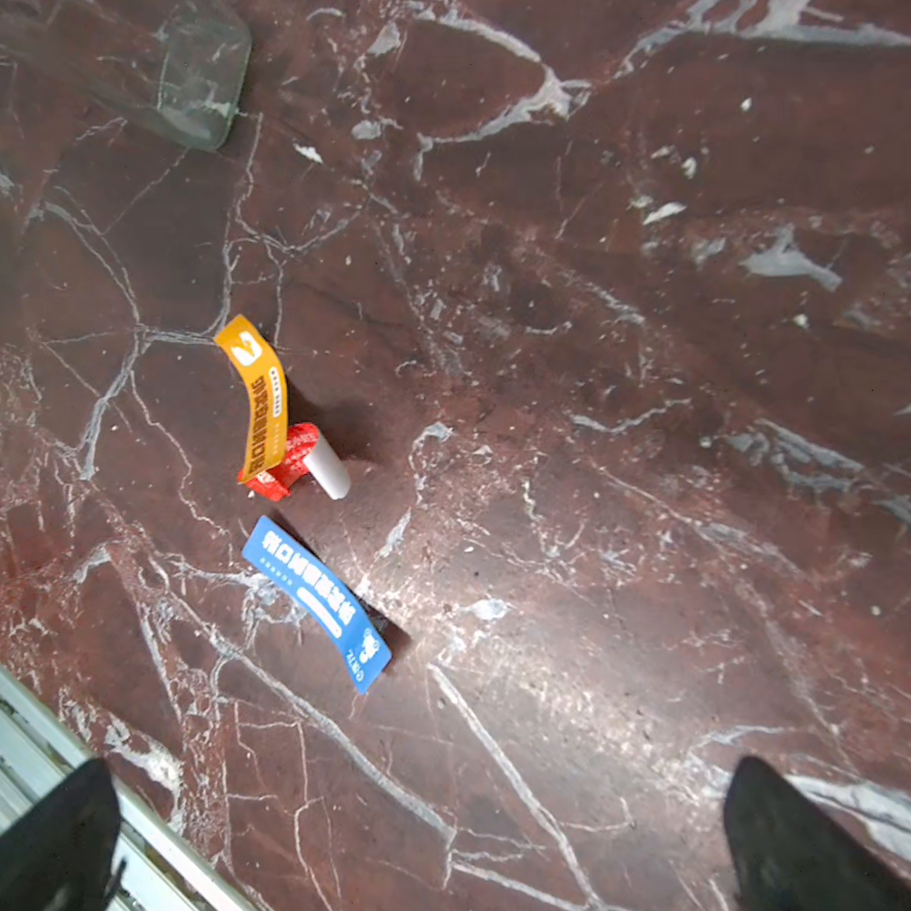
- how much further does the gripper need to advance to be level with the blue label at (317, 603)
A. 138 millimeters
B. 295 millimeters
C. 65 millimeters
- A
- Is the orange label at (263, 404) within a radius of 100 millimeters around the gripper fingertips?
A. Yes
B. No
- B
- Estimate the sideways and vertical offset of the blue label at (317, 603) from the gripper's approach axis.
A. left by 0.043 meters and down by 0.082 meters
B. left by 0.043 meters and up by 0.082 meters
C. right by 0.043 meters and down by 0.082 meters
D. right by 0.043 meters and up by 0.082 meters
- A
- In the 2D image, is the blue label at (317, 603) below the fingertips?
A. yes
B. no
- B
